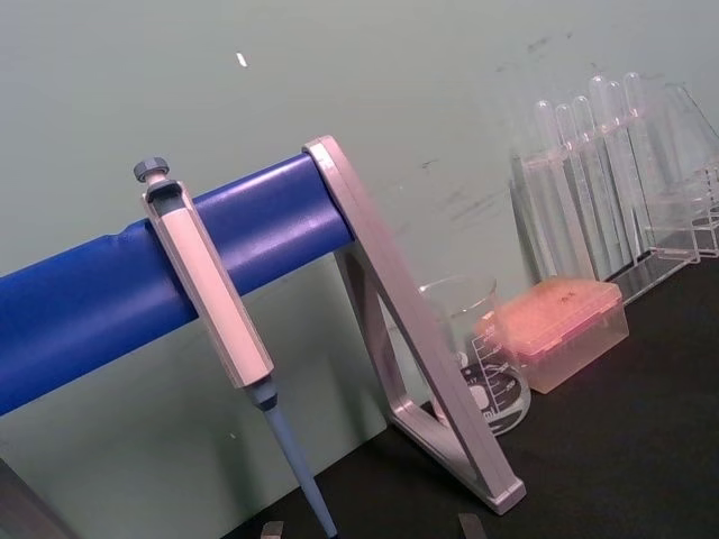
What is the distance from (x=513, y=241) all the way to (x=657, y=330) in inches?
6.88

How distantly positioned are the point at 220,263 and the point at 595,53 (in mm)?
556

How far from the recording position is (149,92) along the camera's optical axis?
38.6 centimetres

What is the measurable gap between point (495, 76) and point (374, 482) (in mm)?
448

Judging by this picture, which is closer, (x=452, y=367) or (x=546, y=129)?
(x=452, y=367)

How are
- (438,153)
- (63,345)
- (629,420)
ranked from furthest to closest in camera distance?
1. (438,153)
2. (629,420)
3. (63,345)

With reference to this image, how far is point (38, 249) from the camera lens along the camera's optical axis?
0.36 m

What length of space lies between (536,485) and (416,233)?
0.26 meters

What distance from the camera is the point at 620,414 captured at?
13.38 inches

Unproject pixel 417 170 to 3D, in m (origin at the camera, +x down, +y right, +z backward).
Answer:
(-0.100, 0.060, -0.476)

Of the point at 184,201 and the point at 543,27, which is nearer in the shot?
the point at 184,201

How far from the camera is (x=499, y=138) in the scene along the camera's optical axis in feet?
1.68

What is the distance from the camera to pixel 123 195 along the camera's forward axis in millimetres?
383

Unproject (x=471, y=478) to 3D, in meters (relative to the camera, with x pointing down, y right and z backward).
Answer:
(0.161, 0.082, -0.327)

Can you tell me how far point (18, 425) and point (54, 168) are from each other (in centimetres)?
21.4

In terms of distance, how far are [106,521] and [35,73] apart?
1.269 ft

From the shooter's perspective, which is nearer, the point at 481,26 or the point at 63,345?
the point at 63,345

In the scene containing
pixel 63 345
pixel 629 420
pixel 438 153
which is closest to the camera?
pixel 63 345

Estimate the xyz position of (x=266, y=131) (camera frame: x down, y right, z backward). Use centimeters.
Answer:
(-12.4, -9.0, -42.0)

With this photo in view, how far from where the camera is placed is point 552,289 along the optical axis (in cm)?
46.4

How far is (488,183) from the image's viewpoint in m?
0.51

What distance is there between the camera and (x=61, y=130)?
366 mm

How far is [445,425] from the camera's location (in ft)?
1.30
